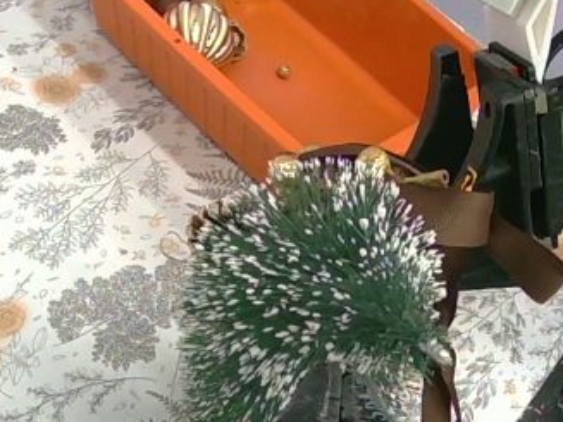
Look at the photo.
<question>What distance separates the spot at (135, 11) from the camera?</question>
<answer>I'd estimate 611 millimeters.</answer>
<question>Along the viewing direction, how far away is the spot at (443, 164)?</question>
<answer>I'd say 378 millimeters.</answer>
<question>The spot at (135, 11) is how far from the spot at (11, 50)?</question>
<answer>About 158 millimeters apart.</answer>
<question>please estimate depth for the spot at (11, 50)</question>
<answer>It's 693 millimeters away.</answer>
<question>Compute the depth of the spot at (40, 400) in camera coordinates.</question>
<answer>Around 481 millimeters.</answer>
<question>Report the depth difference of the spot at (35, 83) with respect to the spot at (40, 355).</question>
<answer>by 172 millimeters</answer>
<question>Estimate the camera's range to the spot at (470, 164).</question>
<answer>312 millimeters from the camera.</answer>
<question>Determine the distance from the spot at (40, 355) to the spot at (443, 164).</question>
<answer>They're about 324 millimeters apart.</answer>
